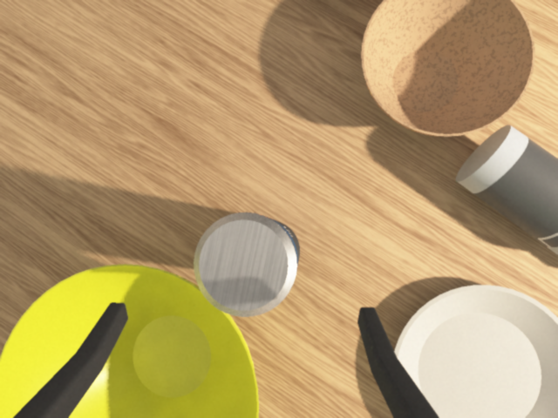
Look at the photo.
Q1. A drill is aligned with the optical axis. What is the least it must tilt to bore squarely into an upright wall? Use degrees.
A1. Approx. 85°.

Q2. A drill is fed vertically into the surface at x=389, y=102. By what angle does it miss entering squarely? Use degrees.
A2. Approx. 51°.

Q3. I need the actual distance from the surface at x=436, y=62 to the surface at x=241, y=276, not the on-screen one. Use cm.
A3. Approx. 25.9 centimeters.

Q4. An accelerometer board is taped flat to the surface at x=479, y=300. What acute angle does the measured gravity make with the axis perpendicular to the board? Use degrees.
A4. Approx. 31°.

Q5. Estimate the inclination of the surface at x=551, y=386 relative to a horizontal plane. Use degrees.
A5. Approx. 30°.

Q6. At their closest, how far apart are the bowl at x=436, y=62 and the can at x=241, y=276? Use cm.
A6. Approx. 11.1 centimeters.

